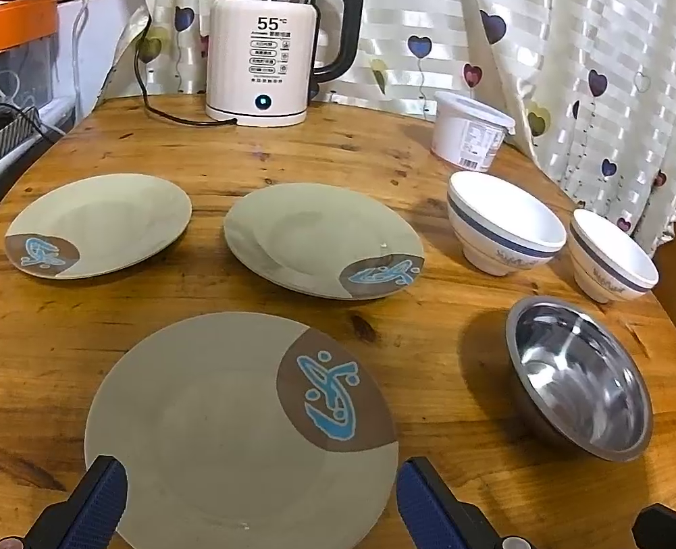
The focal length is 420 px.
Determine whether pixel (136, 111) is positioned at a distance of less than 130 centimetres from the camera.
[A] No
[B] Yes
B
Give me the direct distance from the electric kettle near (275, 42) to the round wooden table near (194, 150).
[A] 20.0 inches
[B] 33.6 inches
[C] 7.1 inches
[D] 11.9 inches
C
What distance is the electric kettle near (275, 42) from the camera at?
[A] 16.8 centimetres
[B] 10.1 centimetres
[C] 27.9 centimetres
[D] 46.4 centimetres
D
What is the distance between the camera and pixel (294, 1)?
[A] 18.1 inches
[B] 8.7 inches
A
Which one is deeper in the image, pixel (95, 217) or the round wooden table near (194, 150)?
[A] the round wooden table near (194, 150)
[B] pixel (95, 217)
A
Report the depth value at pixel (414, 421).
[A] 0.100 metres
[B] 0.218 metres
B
